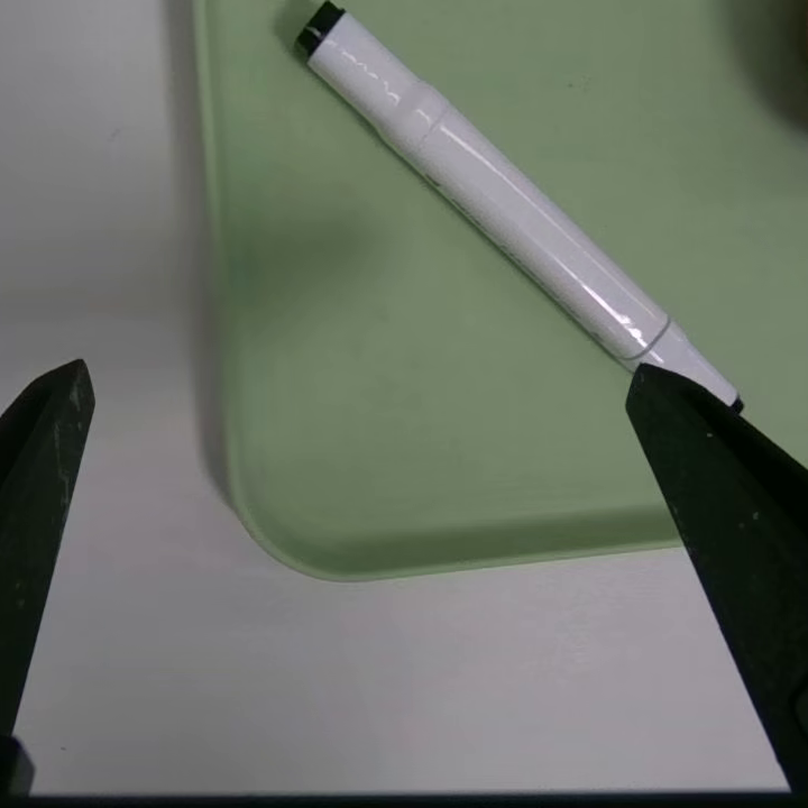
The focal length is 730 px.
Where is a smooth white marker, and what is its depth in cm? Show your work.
Pixel: (405, 108)
Opposite edges: (496, 244), (543, 194)
Apparent span = √((543 - 496)² + (244 - 194)²) = 69 px
True span ≈ 1.6 cm
Depth = focal length × true span / apparent span = 730 × 1.6 / 69 = 16.9 cm
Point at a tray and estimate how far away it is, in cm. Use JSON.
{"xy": [434, 452], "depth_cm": 20.2}
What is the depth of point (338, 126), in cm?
17.7
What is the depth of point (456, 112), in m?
0.168
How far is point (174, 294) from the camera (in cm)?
18.5
